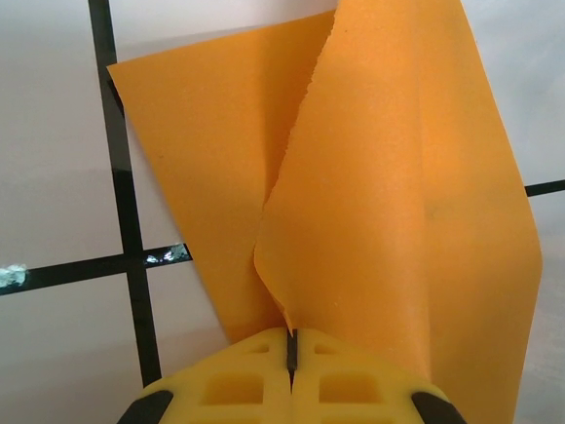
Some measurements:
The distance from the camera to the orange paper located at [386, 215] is 8.4 centimeters.
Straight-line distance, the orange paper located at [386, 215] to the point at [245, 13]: 5.8 centimeters.
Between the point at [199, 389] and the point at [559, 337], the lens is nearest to the point at [199, 389].
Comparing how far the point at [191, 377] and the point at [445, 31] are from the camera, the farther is the point at [445, 31].
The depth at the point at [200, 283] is 8.7 centimeters.
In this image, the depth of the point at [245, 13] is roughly 9.1 centimeters.
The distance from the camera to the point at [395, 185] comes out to 8.4 centimeters.
